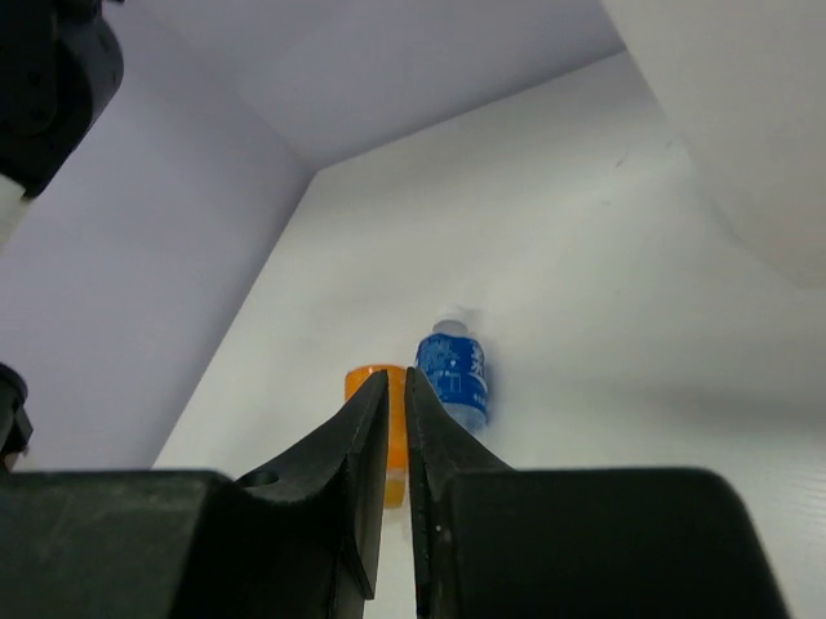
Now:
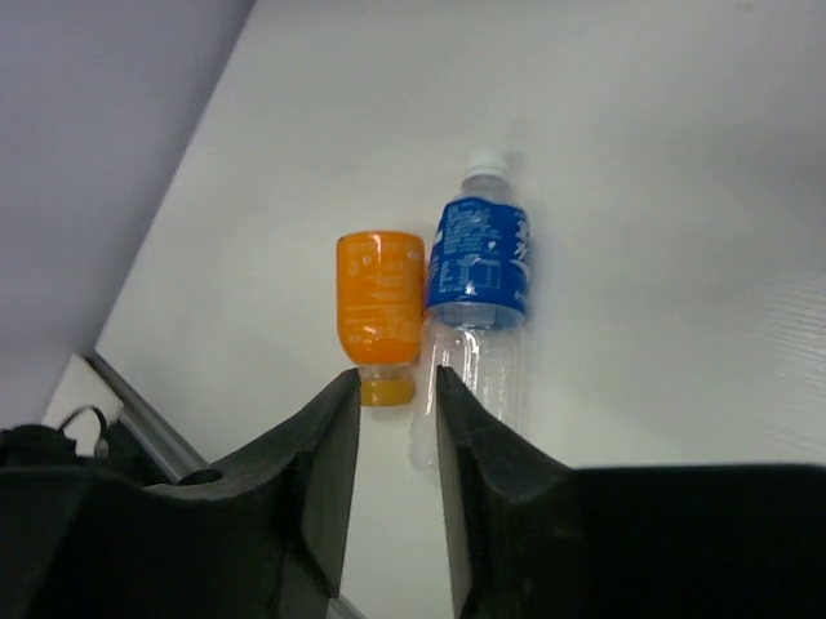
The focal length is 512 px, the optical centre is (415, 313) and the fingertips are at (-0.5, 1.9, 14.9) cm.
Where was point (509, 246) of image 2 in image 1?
[466, 363]
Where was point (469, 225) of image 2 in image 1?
[436, 351]
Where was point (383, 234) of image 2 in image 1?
[377, 363]
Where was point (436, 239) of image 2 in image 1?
[415, 365]
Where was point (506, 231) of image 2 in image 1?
[463, 353]
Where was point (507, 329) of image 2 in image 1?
[472, 425]
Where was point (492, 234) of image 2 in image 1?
[453, 355]
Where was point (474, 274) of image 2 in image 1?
[441, 383]
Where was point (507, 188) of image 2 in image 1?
[467, 331]
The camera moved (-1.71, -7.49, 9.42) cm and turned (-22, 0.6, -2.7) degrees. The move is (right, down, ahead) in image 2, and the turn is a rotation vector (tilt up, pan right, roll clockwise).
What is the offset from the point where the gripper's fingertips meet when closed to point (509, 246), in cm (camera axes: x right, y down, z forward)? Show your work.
Same point in image 1: (466, 363)
Lens distortion: small
Without the rotation = (466, 363) rotated by (22, -0.6, 2.7) degrees = (465, 165)
Shift in y = 165 - 246 = -81 px
Pixels from centre = 165 - 313 = -148 px
Depth = (focal length * move down - pixels from centre * move ahead) / shift = (512 * (-7.49) - (-148) * 9.42) / (-81) = (-3834.88 - (-1394.16)) / (-81) = -2440.72 / (-81) = 30.1 cm
Right of the camera = (x - centre x) * depth / focal length = (509 - 415) * 30.1 / 512 = 5.5 cm
Down from the camera = (y - centre y) * depth / focal length = (246 - 313) * 30.1 / 512 = -3.9 cm
From the fingertips = (right, down, depth) - fingertips = (5.5, -3.9, 30.1) - (-0.5, 1.9, 14.9) = (6.0, -5.8, 15.2) cm
Between the fingers? no
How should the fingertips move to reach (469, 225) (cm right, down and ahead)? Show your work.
Same point in image 1: (436, 351)
Lens distortion: small
Without the rotation = (436, 351) rotated by (22, -0.6, 2.7) degrees = (434, 150)
Shift in y = 150 - 225 = -75 px
Pixels from centre = 150 - 313 = -163 px
Depth = (focal length * move down - pixels from centre * move ahead) / shift = (512 * (-7.49) - (-163) * 9.42) / (-75) = (-3834.88 - (-1535.46)) / (-75) = -2299.42 / (-75) = 30.7 cm
Right of the camera = (x - centre x) * depth / focal length = (469 - 415) * 30.7 / 512 = 3.2 cm
Down from the camera = (y - centre y) * depth / focal length = (225 - 313) * 30.7 / 512 = -5.3 cm
From the fingertips = (right, down, depth) - fingertips = (3.2, -5.3, 30.7) - (-0.5, 1.9, 14.9) = (3.7, -7.2, 15.8) cm
Between the fingers? no
